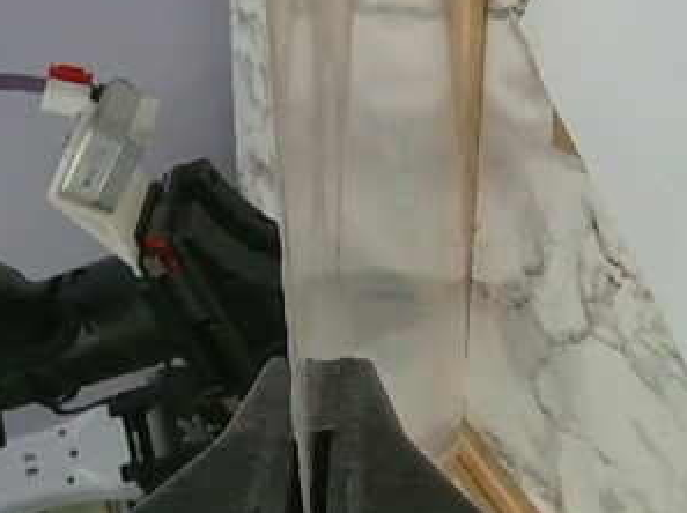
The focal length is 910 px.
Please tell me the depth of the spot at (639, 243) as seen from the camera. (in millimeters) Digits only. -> 293
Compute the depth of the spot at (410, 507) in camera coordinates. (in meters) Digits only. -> 0.083
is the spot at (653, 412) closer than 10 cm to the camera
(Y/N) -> N
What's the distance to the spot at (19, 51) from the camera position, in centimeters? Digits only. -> 78.3
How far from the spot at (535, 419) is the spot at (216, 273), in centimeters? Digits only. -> 15.2
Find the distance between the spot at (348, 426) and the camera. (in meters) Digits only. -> 0.106
